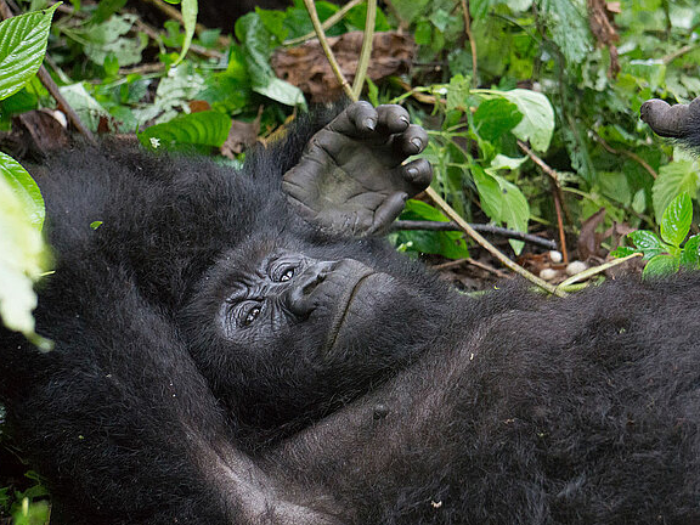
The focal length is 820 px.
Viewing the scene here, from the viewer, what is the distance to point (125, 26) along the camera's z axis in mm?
4140

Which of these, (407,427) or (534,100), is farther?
(534,100)

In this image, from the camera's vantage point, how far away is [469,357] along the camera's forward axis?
2.05m

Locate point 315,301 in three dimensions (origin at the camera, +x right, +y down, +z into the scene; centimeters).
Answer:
(-9, 10, 215)

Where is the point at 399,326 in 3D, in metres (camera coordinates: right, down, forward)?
(0.13, 0.17, 2.20)

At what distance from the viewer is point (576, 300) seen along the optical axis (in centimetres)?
215

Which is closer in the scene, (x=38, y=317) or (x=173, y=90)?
(x=38, y=317)

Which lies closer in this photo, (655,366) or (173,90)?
(655,366)

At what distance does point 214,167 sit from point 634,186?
79.8 inches

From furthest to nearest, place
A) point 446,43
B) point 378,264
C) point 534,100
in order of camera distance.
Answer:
point 446,43
point 534,100
point 378,264

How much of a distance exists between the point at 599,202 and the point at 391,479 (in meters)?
2.20

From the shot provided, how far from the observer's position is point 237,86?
144 inches

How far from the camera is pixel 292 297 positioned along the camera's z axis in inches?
85.9

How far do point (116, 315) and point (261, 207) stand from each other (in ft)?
2.22

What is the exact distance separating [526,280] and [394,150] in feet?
2.03

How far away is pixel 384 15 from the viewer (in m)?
4.34

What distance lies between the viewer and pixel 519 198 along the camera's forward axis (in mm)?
3186

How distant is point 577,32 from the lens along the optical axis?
135 inches

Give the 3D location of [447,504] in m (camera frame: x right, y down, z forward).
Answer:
(0.21, 0.51, 1.71)

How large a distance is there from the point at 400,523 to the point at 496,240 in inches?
79.1

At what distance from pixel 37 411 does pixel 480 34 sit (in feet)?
9.01

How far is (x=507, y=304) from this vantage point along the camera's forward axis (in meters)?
2.25

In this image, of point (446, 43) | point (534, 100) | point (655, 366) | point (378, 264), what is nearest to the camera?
point (655, 366)
